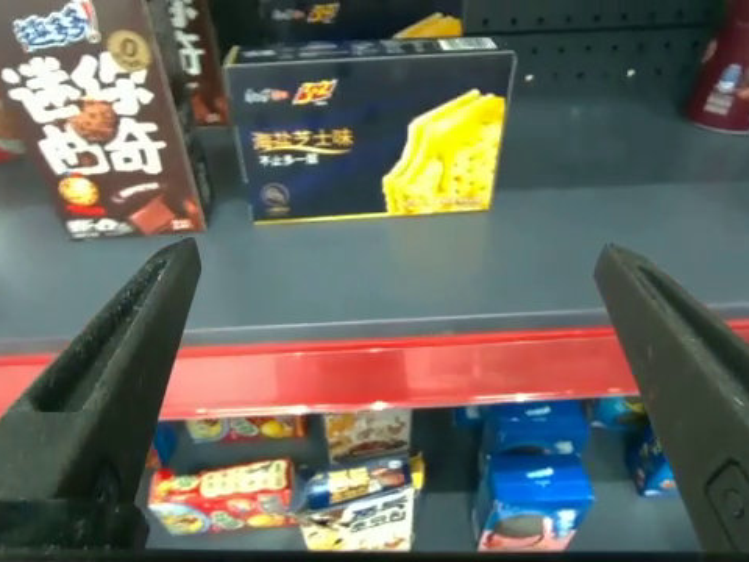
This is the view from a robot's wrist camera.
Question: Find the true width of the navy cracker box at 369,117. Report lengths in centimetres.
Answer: 10

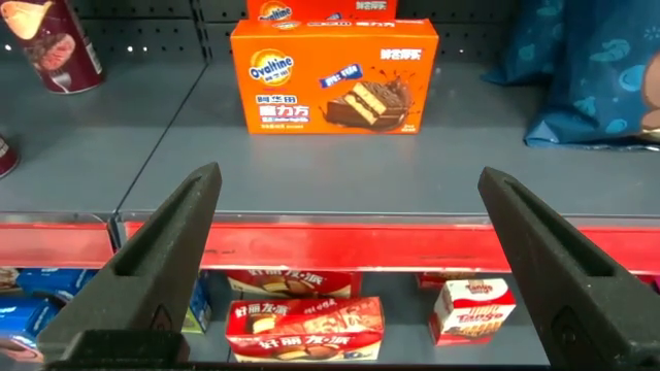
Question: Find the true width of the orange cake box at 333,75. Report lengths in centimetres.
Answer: 11

